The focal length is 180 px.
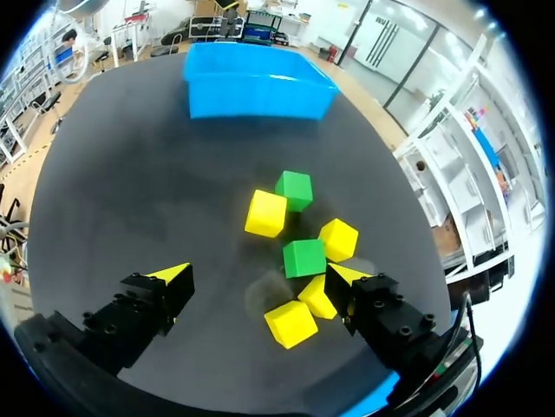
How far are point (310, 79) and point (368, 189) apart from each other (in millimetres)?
230

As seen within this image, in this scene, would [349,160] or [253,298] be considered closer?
[253,298]

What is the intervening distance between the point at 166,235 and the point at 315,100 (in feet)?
0.878

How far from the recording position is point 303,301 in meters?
0.142

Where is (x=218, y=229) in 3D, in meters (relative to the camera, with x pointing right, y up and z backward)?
(-0.044, -0.025, -0.164)

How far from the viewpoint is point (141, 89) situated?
233 millimetres

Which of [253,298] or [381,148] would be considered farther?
[381,148]

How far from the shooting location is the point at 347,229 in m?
0.159

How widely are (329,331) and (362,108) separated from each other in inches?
99.12

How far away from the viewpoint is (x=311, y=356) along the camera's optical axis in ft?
0.403

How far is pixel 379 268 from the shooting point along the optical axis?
0.180 m

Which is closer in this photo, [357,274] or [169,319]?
[169,319]

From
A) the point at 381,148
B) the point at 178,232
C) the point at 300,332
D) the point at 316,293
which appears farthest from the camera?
the point at 381,148

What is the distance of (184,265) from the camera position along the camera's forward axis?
0.096m

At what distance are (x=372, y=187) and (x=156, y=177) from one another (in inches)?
11.09

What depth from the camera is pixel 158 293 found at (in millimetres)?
62

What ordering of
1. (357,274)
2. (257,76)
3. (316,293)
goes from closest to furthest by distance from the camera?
(357,274) < (316,293) < (257,76)

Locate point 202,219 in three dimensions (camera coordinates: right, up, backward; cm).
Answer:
(-6.0, -1.5, -16.4)

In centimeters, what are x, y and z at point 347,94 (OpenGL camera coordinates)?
(110.5, 148.3, -201.1)

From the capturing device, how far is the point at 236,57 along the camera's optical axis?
0.274m

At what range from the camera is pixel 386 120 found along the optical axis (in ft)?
6.494

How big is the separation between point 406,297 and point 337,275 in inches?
7.29

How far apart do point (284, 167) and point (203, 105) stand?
13.5 cm
